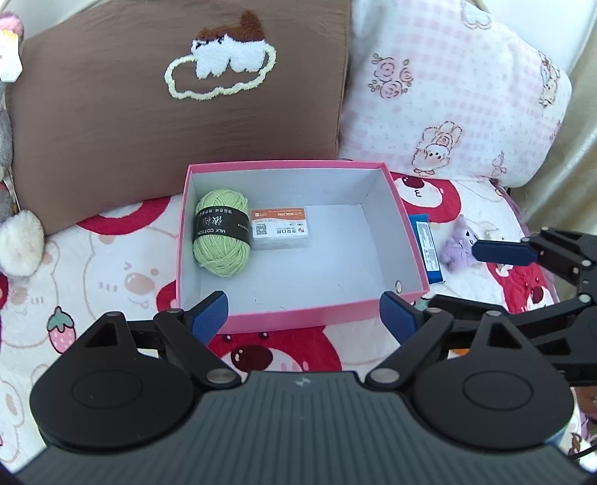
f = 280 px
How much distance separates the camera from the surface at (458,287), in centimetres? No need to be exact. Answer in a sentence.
It's about 42 centimetres away.
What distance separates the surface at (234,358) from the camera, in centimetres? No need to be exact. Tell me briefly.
33 centimetres, roughly.
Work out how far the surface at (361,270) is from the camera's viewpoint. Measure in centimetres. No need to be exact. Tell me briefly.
Roughly 42 centimetres.
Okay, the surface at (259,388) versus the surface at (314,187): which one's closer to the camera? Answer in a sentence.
Pretty sure it's the surface at (259,388).
